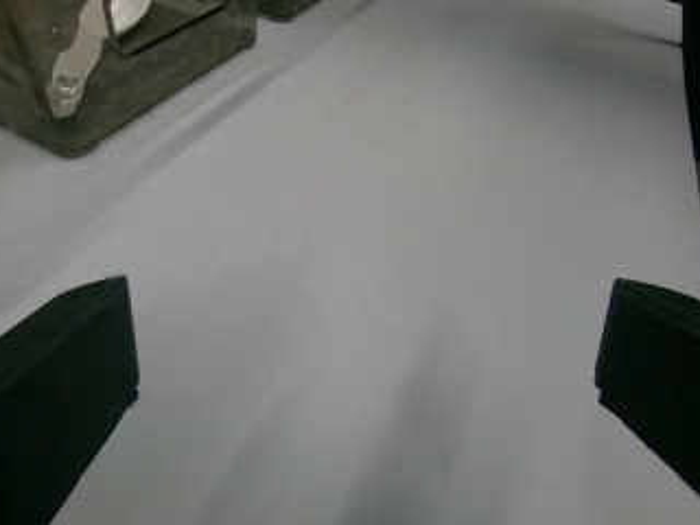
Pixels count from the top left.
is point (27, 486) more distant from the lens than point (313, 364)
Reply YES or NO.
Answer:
NO
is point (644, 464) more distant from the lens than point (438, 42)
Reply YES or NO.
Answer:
NO
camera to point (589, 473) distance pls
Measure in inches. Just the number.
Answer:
5.8
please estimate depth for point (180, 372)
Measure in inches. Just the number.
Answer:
5.7
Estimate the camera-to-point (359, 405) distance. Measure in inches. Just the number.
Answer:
5.8
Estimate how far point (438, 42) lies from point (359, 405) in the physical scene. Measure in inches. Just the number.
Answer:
10.8
